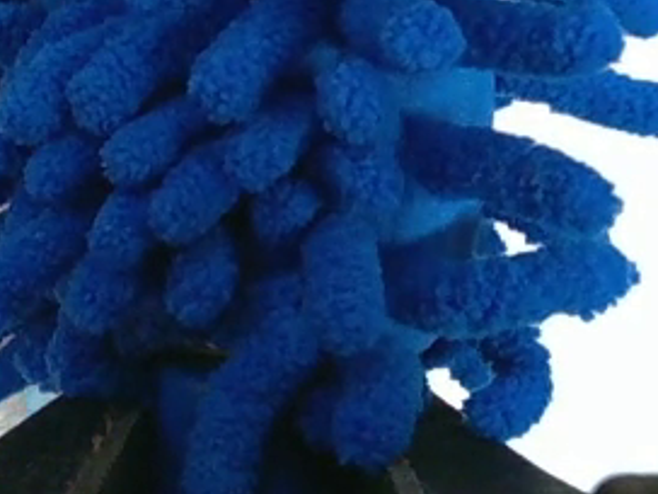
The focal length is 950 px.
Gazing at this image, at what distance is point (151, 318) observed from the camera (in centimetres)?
9.8

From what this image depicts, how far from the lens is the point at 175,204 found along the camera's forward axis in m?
0.091

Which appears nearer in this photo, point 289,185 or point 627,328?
point 289,185

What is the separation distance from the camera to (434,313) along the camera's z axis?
94 millimetres

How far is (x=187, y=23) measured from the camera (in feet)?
0.306

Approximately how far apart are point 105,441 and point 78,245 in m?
0.021

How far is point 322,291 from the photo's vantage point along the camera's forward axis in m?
0.090

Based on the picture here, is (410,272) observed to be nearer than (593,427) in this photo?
Yes

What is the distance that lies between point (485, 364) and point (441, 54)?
0.119ft

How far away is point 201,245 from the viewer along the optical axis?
0.312 ft

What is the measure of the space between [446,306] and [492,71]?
23 millimetres

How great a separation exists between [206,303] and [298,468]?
0.020 meters

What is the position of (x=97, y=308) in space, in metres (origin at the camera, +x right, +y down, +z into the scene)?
(-0.024, 0.006, 0.095)

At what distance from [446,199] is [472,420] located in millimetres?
24

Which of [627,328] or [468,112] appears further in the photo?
[627,328]

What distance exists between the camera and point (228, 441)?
0.308 feet

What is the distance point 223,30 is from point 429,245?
0.030 meters

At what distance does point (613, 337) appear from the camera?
325 mm

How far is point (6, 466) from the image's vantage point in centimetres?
8.4

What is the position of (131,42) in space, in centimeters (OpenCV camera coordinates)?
(-2.0, -2.0, 9.2)

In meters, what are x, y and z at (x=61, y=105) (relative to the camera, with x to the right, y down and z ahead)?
(-0.027, -0.014, 0.095)
